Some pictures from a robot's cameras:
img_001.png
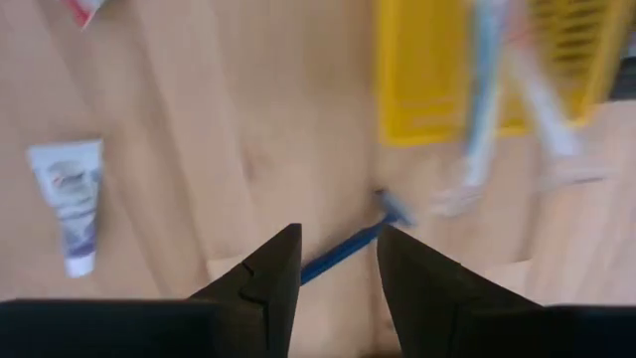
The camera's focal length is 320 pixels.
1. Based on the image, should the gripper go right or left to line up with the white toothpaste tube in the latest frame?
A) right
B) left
B
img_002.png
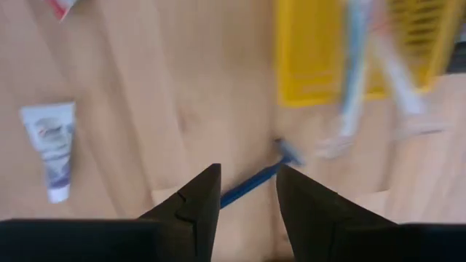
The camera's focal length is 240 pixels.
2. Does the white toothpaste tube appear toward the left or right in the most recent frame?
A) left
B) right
A
